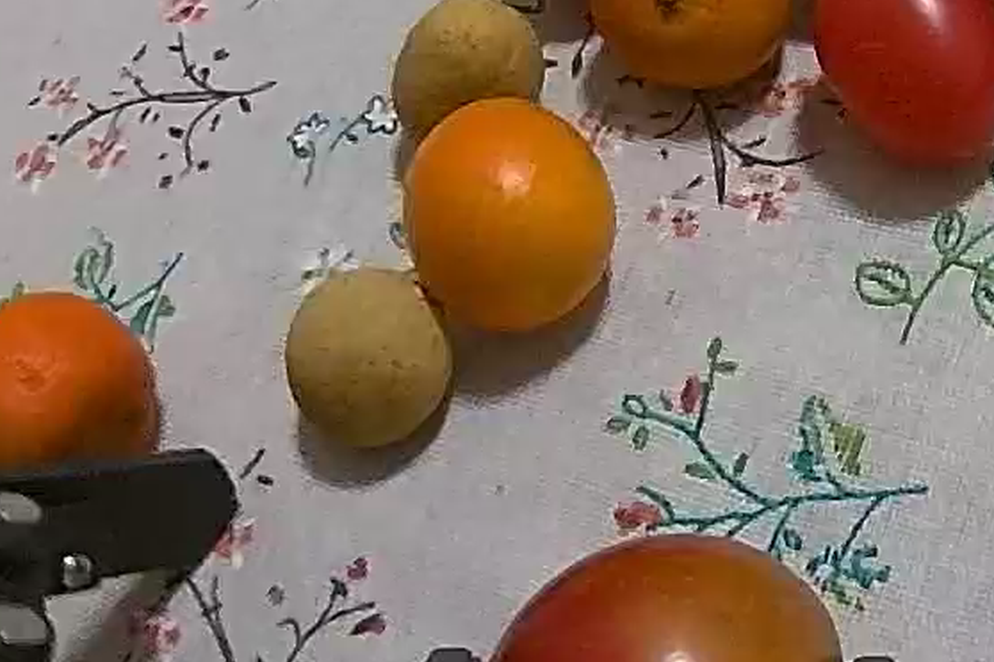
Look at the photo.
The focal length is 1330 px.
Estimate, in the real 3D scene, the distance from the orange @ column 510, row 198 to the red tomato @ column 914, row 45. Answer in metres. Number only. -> 0.061
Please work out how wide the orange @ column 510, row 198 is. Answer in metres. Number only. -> 0.030
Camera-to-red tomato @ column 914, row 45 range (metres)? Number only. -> 0.180
